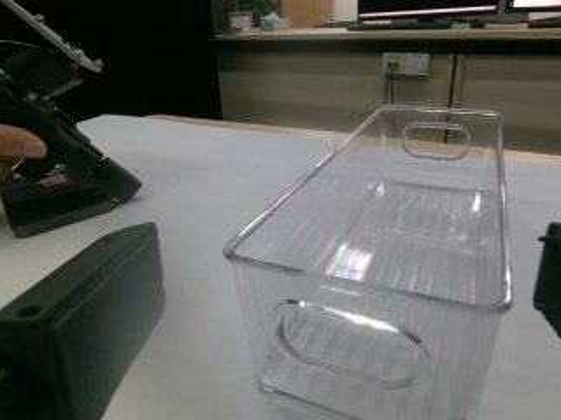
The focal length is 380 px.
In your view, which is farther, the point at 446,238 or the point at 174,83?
the point at 174,83

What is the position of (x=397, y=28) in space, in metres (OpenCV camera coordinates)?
(0.460, -0.715, 1.459)

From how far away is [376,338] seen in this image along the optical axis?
0.173 metres

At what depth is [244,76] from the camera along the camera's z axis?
175.2 cm

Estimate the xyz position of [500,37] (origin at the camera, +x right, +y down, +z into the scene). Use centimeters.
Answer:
(56.6, -44.5, 92.7)

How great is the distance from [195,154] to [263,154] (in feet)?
0.282

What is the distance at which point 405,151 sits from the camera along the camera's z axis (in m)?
0.341

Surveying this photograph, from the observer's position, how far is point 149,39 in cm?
137.2

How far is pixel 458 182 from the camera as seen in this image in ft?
1.095

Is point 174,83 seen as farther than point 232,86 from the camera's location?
No

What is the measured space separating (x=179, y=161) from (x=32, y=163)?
0.158 m

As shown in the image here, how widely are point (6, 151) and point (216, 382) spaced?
247 mm

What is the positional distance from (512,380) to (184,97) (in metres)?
1.502

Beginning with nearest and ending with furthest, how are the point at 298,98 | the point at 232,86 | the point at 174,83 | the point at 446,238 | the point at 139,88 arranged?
the point at 446,238
the point at 139,88
the point at 174,83
the point at 298,98
the point at 232,86

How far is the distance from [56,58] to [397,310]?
32.4 cm

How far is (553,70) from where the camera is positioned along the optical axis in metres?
1.183

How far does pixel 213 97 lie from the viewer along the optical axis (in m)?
1.479

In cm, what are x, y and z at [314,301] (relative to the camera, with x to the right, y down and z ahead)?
(1.3, 3.3, 13.8)

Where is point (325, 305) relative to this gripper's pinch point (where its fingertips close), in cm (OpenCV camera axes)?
(-0.2, 2.8, 2.6)

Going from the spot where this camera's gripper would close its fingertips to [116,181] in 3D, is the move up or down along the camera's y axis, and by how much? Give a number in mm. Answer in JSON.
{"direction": "up", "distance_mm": 32}

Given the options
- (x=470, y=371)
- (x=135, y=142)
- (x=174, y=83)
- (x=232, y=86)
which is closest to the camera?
(x=470, y=371)

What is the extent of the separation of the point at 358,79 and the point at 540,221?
1.343 meters

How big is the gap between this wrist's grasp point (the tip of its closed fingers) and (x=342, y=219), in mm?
167

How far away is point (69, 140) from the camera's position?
32.7 centimetres

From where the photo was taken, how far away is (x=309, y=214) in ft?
0.716

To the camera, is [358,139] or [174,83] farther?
[174,83]

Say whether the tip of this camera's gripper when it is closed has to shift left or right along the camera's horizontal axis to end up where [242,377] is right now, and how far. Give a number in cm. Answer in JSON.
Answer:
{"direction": "left", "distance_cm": 3.6}
